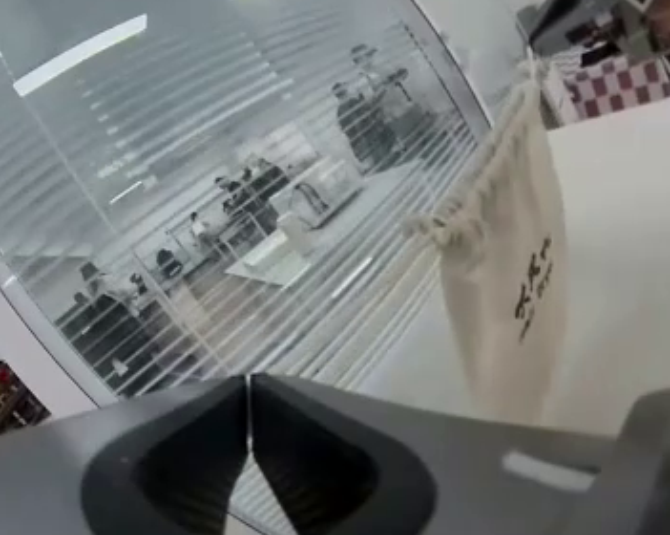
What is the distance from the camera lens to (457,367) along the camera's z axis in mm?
449

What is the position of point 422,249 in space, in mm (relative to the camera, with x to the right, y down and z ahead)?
(181, -35, 612)

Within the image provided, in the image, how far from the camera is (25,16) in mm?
163

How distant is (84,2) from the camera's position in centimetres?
21.9

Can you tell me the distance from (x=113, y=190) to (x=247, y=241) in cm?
20.5

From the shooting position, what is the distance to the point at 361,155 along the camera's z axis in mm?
532

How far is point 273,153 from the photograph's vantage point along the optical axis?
0.43 meters

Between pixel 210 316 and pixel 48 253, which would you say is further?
pixel 210 316

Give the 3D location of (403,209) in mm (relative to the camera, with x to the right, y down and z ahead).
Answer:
(139, -113, 587)

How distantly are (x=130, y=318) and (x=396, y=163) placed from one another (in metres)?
0.55

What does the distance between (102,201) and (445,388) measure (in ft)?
1.80

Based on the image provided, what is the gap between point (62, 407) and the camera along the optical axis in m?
0.23

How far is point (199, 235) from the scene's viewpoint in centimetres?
36.4

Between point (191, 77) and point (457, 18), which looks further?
point (457, 18)

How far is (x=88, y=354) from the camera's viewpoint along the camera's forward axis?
0.27 m

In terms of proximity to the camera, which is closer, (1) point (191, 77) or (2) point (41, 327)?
(2) point (41, 327)

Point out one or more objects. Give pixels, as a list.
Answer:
- bag [506,256]

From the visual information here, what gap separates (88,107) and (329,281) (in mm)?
456
